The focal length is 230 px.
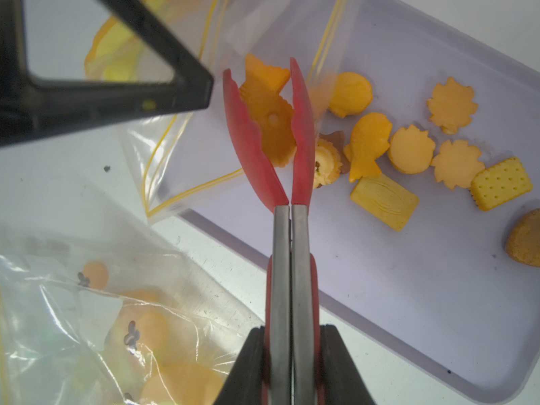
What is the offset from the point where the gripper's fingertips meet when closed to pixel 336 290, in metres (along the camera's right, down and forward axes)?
(0.057, 0.024, 0.119)

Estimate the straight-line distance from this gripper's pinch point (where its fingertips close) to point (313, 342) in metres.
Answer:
0.024

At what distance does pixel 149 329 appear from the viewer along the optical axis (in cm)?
21.6

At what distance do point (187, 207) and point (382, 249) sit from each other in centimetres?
19.3

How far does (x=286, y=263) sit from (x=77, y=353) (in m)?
0.270

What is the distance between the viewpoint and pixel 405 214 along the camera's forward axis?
200 millimetres

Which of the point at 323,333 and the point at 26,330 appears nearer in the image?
the point at 323,333

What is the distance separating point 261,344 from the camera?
0.258ft

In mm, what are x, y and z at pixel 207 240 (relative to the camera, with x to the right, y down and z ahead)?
(-62, 36, 225)

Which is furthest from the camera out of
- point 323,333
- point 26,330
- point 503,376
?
point 26,330

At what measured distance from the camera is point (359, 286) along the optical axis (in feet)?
0.692

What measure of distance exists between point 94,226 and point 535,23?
46.5 centimetres

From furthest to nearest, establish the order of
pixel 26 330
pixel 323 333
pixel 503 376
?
pixel 26 330
pixel 503 376
pixel 323 333

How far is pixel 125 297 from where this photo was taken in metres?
0.226

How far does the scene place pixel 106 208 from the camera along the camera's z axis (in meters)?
0.236

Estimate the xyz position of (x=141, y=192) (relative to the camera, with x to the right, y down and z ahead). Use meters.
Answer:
(-0.130, -0.009, 0.233)

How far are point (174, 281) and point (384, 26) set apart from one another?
0.311 m

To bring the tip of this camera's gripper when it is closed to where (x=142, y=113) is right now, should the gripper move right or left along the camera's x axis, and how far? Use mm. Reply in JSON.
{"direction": "left", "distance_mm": 62}

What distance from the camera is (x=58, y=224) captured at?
0.238 metres

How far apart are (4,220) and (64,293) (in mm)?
98

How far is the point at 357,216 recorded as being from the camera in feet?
0.710

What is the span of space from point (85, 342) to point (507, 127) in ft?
1.466

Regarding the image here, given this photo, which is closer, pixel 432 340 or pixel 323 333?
pixel 323 333

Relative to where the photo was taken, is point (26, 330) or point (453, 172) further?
point (26, 330)

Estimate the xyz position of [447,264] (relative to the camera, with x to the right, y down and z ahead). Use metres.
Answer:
(0.164, 0.054, 0.206)

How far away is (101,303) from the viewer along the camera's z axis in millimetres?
228

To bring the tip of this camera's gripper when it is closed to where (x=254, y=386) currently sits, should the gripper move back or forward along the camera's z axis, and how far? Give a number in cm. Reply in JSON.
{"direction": "back", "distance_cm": 3.0}
